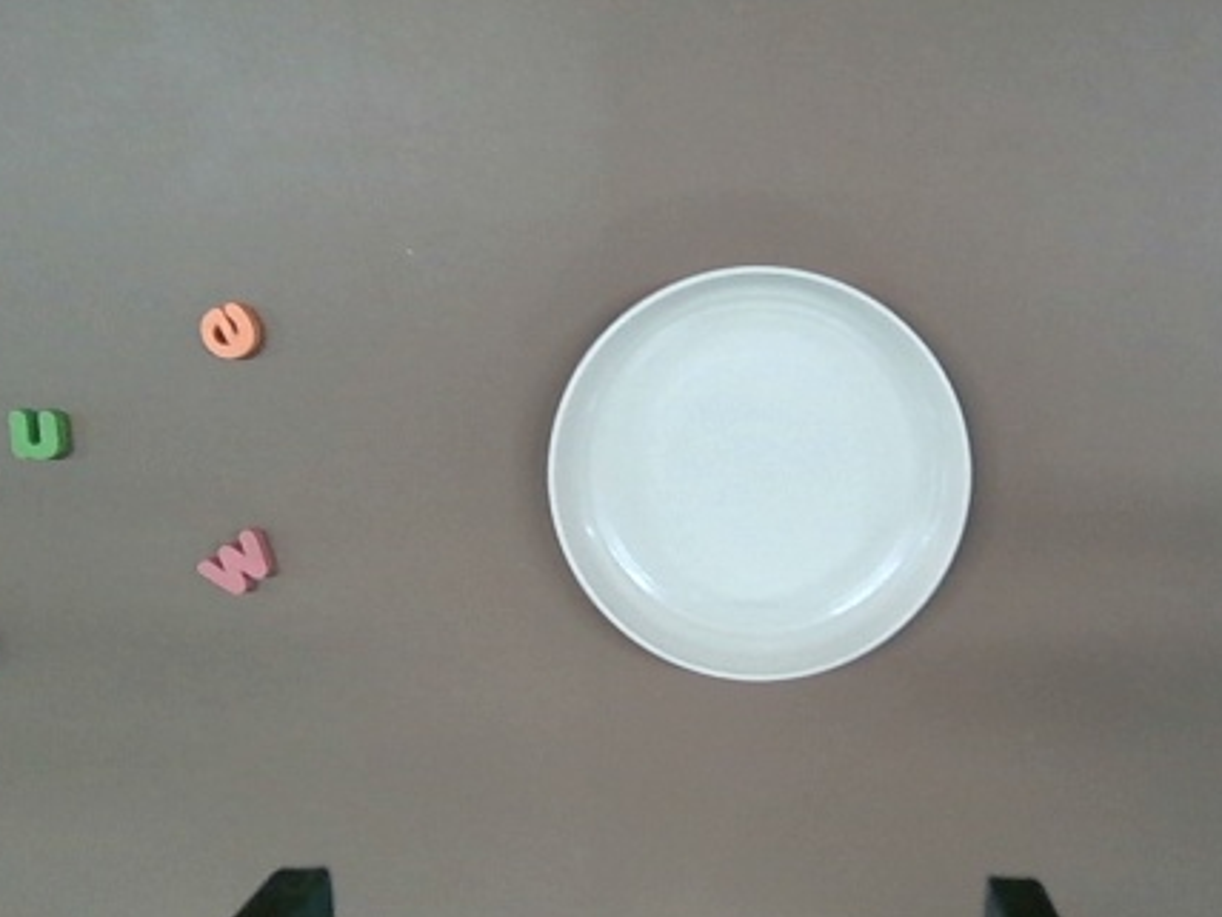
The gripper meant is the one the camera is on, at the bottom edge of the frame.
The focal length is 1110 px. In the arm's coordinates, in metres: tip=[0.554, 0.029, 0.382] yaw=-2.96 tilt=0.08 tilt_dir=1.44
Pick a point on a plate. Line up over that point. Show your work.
Plate: at (763, 438)
Where the gripper would land: (729, 472)
Offset right in the picture ≈ 0.017 m
Offset up in the picture ≈ 0.017 m
Picture right, in the arm's axes = (cos(yaw), sin(yaw)) = (cos(-2.96), sin(-2.96)) = (-0.984, -0.181)
Picture up, in the arm's axes = (-sin(yaw), cos(yaw)) = (0.181, -0.984)
Move = offset right × picture right + offset up × picture up = 0.017 × (-0.984, -0.181) + 0.017 × (0.181, -0.984) = (-0.014, -0.020) m
Goal = tip + move = (0.554, 0.029) + (-0.014, -0.020) = (0.540, 0.009) m
Distance to move = √((-0.014)² + (-0.020)²) = 0.024 m
Lined up before the move (within 0.02 m)? 0.024 ≥ 0.02, so no
